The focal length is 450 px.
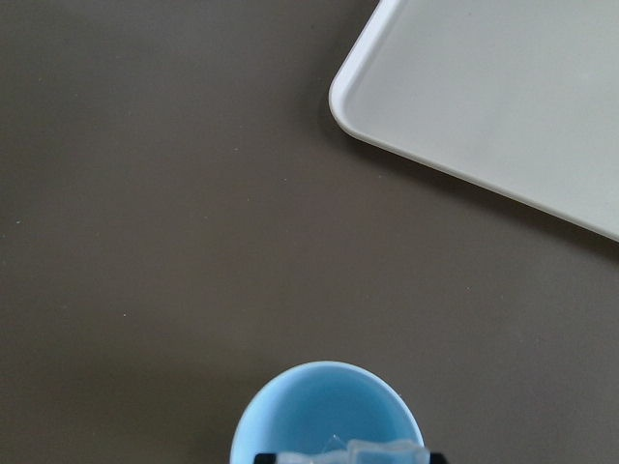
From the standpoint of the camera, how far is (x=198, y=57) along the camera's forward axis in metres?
0.35

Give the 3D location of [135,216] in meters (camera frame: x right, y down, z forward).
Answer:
(-0.122, -0.010, 0.313)

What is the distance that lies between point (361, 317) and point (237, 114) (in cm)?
17.2

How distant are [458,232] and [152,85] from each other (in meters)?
0.25

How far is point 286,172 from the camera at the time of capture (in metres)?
0.31

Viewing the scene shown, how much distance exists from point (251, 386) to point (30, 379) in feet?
0.48

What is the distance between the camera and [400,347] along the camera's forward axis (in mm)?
261

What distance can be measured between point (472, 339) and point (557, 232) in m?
0.09

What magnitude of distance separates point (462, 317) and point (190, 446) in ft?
0.58

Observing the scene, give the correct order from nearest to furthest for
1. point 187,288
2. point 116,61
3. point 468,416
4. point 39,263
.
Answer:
point 468,416 < point 187,288 < point 39,263 < point 116,61

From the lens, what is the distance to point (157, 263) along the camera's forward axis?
11.78 inches

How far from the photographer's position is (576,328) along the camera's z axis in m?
0.25

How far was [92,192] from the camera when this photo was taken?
1.063ft

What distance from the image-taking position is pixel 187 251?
0.981ft

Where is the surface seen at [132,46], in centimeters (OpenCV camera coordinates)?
(-14.6, -15.0, 36.4)

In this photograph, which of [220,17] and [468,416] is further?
[220,17]

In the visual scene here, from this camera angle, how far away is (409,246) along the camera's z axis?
28.0 centimetres

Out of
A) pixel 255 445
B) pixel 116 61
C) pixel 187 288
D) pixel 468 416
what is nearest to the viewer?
pixel 255 445

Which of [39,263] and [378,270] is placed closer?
[378,270]

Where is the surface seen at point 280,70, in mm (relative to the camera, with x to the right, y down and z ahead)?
(-22, -121, 337)

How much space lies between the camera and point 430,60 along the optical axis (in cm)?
32.0

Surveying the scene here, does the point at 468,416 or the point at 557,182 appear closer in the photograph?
the point at 468,416

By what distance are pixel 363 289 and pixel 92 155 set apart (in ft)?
0.74
